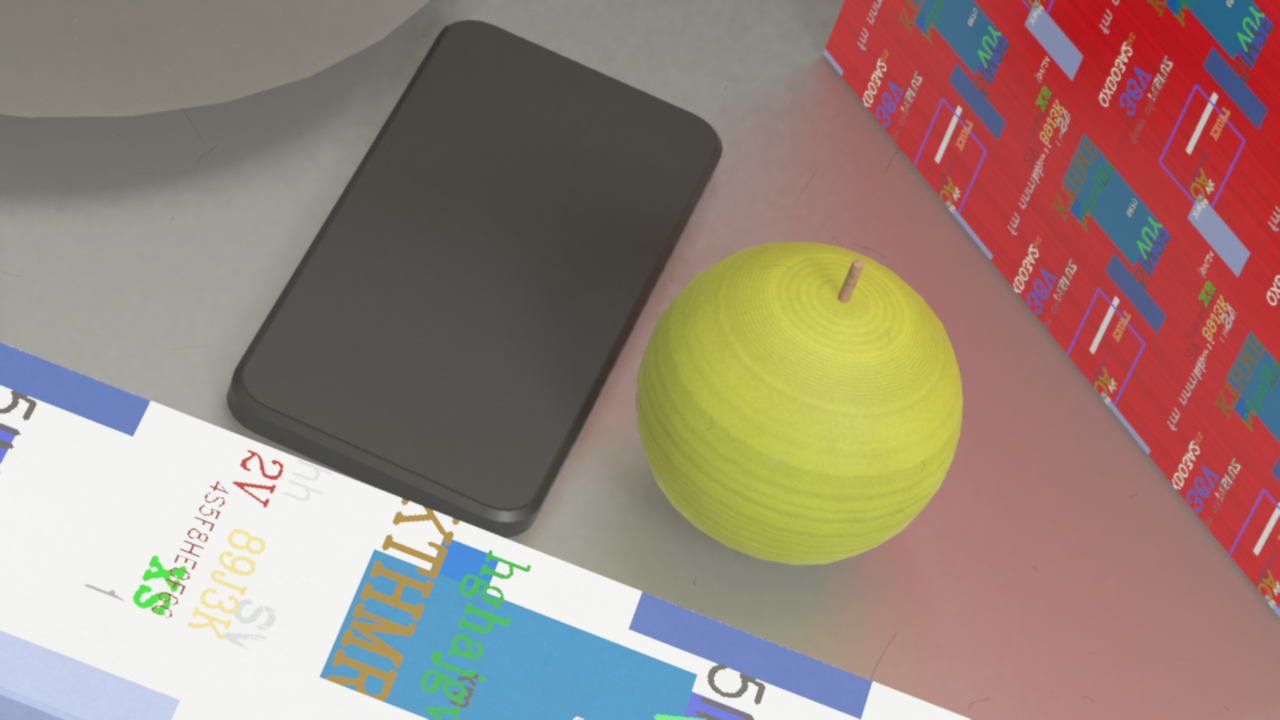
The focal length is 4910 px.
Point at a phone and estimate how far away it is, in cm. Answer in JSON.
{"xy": [477, 278], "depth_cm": 103.7}
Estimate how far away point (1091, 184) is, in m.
1.062
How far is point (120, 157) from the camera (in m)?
1.045
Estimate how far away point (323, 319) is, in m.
1.016
